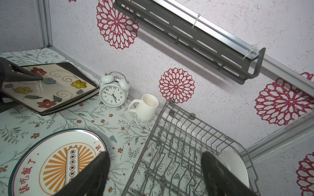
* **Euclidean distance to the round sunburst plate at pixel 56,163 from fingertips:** 0.318 metres
